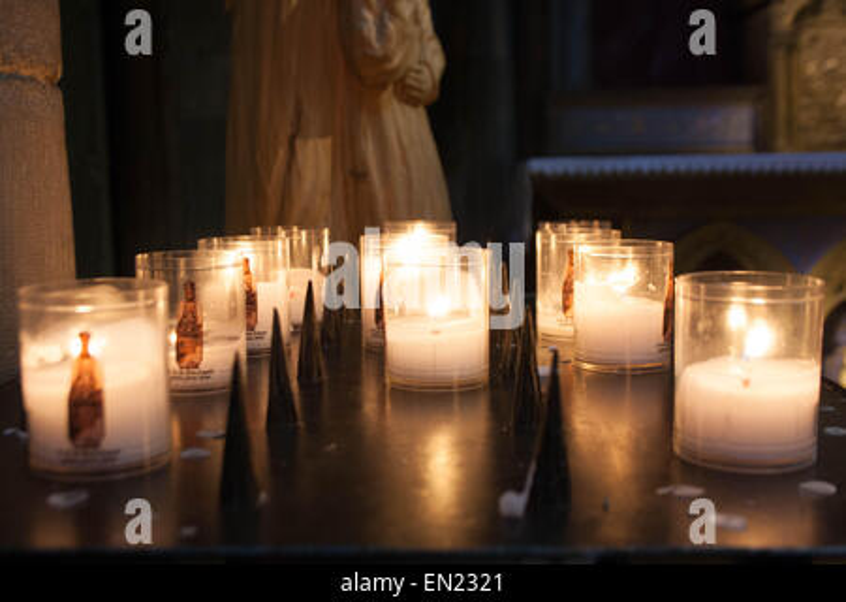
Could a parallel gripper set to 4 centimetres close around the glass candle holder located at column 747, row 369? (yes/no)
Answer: no
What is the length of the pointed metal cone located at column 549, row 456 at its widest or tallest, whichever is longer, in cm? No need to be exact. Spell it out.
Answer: six centimetres
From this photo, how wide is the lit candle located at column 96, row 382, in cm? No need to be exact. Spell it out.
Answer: six centimetres
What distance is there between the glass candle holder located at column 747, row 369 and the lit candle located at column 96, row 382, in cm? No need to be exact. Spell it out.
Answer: twenty-eight centimetres
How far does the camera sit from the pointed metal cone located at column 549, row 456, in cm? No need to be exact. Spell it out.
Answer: sixty centimetres
